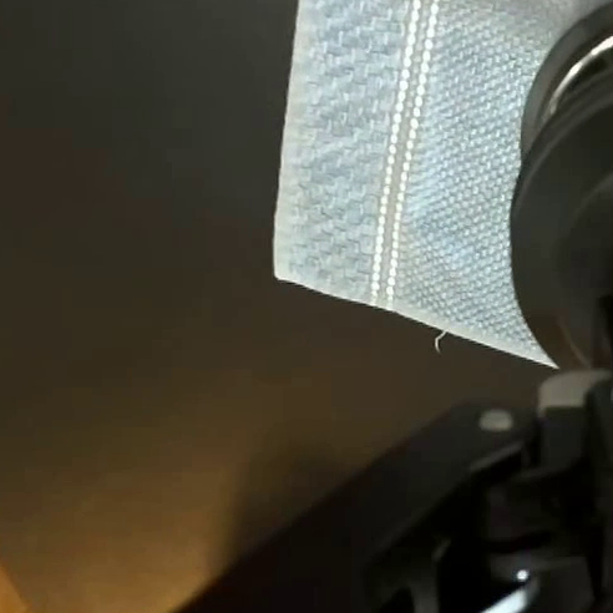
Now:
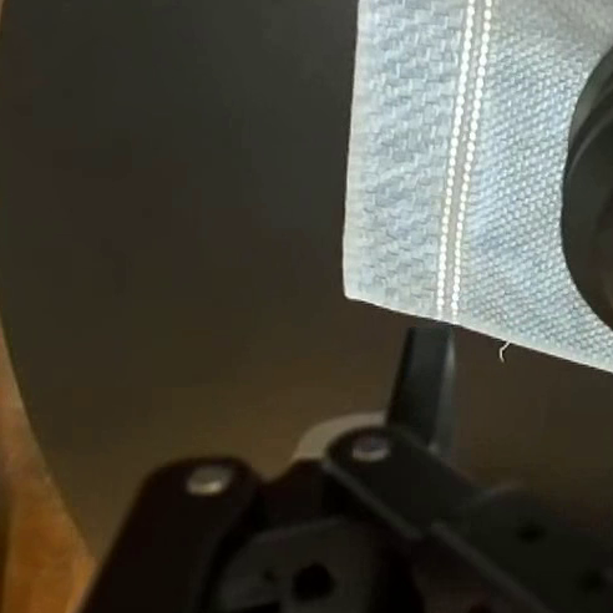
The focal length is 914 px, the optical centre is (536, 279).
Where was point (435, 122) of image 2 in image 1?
[377, 96]
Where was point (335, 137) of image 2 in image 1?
[271, 106]
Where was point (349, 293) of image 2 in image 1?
[279, 274]
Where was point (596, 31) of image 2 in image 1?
[550, 8]
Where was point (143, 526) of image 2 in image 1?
on the gripper
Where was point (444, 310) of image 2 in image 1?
[378, 295]
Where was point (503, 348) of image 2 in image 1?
[439, 337]
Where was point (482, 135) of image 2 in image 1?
[427, 111]
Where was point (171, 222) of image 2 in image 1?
[90, 189]
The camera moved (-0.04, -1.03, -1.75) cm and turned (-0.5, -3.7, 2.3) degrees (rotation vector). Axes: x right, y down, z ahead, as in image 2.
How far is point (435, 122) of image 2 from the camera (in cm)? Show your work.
Same point in image 1: (377, 96)
Lens distortion: small
With the camera's turn undone = (377, 96) rotated by (0.5, 3.7, -2.3) degrees = (430, 95)
Disparity in y = 95 - 122 = -27 px
Pixels from centre = 95 - 279 = -184 px
Depth = (focal length * move down - pixels from centre * move ahead) / disparity = (914 * (-1.03) - (-184) * (-1.75)) / (-27) = (-941.42 - 322) / (-27) = -1263.42 / (-27) = 46.8 cm
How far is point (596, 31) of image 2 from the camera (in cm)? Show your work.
Same point in image 1: (550, 8)
Lens distortion: small
With the camera's turn undone = (550, 8) rotated by (0.5, 3.7, -2.3) degrees = (598, -3)
Disparity in y = -3 - 31 = -34 px
Pixels from centre = -3 - 279 = -282 px
Depth = (focal length * move down - pixels from centre * move ahead) / disparity = (914 * (-1.03) - (-282) * (-1.75)) / (-34) = (-941.42 - 493.5) / (-34) = -1434.92 / (-34) = 42.2 cm
